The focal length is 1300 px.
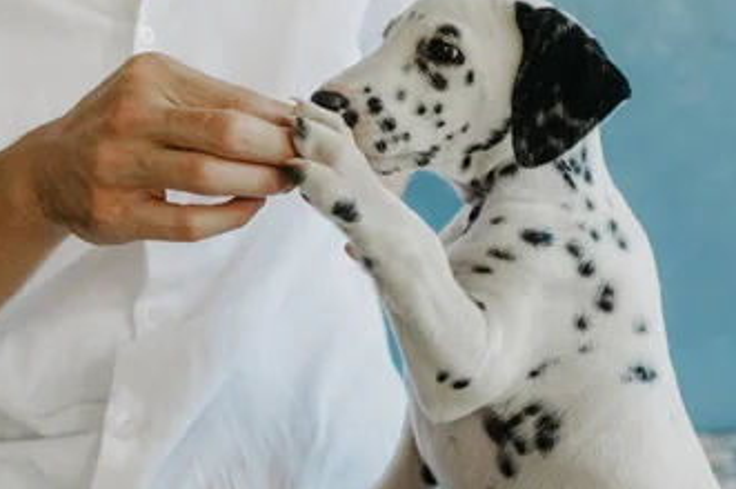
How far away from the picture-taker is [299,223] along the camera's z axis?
120 cm

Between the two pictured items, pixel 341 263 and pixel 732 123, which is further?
pixel 732 123

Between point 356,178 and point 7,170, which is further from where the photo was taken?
point 7,170

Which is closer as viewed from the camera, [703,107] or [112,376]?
[112,376]

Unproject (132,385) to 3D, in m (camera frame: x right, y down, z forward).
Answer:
(-0.20, 0.12, 1.10)

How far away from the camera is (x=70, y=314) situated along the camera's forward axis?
114 centimetres

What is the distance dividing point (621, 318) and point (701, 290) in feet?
5.80

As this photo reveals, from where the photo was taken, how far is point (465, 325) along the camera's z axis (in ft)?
2.43

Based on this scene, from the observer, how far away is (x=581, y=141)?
82 cm

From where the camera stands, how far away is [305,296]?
1.21 meters

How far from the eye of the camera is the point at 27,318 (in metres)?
1.14

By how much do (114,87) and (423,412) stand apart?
283 millimetres

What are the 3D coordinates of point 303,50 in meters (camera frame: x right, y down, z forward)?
(-0.06, -0.18, 1.20)

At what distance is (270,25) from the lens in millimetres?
1194

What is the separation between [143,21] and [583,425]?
538 mm

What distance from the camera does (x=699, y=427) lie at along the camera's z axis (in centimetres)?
258

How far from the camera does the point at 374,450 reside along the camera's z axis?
1216 millimetres

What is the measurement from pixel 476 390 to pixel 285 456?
1.40ft

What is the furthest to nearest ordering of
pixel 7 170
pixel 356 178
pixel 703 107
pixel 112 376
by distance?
1. pixel 703 107
2. pixel 112 376
3. pixel 7 170
4. pixel 356 178

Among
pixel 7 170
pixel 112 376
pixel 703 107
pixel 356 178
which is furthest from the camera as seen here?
pixel 703 107

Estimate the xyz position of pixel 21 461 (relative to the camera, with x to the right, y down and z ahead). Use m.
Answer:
(-0.30, 0.19, 1.12)

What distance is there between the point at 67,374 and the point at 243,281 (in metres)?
0.17

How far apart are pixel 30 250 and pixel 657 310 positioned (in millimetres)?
454
